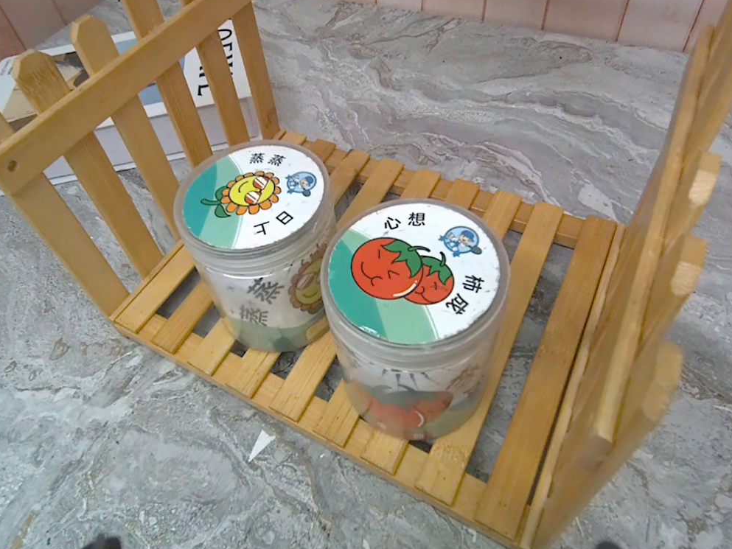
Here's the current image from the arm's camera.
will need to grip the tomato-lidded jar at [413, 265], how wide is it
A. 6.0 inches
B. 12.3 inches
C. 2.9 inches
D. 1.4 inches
C
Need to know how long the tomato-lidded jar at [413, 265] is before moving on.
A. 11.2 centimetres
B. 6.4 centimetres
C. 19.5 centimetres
A
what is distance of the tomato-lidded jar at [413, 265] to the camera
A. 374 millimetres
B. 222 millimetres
B
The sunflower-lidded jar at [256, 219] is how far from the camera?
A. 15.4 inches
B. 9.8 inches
B
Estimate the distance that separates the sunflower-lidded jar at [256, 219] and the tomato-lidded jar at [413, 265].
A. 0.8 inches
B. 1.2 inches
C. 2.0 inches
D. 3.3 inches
D
